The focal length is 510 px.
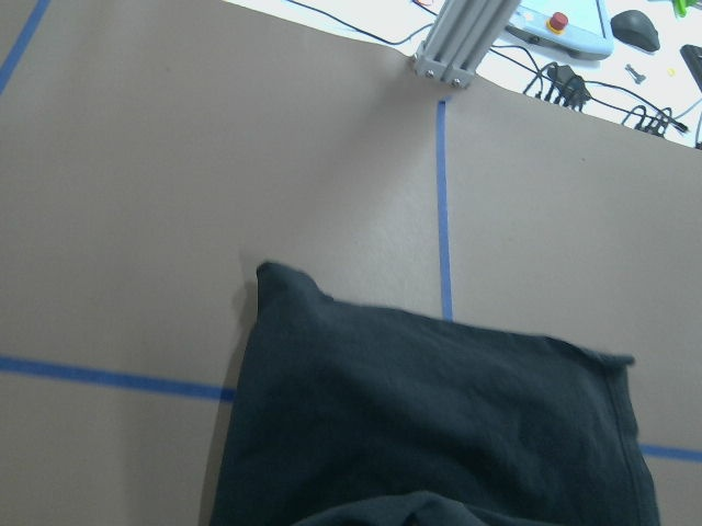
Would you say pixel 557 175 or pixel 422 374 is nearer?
pixel 422 374

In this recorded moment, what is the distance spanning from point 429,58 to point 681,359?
15.85 inches

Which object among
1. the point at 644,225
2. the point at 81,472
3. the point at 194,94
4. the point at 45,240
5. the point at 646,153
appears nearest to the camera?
the point at 81,472

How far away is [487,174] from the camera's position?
1.769 ft

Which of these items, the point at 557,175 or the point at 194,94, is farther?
the point at 557,175

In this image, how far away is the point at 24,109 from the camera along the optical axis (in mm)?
413

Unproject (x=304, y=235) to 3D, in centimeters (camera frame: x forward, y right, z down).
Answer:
(44.0, -4.1, -2.7)

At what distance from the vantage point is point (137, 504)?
0.32m

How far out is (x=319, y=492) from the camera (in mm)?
348

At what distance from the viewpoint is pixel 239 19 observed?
53.0cm

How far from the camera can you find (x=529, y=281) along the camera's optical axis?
49.3 centimetres

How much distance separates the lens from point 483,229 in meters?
0.50

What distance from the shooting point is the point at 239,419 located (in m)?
0.35

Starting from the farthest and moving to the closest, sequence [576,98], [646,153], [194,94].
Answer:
[576,98]
[646,153]
[194,94]

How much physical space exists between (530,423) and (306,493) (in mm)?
192

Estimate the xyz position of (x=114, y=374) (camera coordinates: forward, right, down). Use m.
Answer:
(0.347, -0.161, 0.074)

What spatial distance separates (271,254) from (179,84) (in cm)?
19.0

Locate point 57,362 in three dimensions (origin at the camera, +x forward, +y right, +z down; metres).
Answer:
(0.339, -0.196, 0.064)

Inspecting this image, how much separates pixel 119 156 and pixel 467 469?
373mm

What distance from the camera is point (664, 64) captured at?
3.153ft

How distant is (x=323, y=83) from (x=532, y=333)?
0.32 metres

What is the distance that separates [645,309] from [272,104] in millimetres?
429
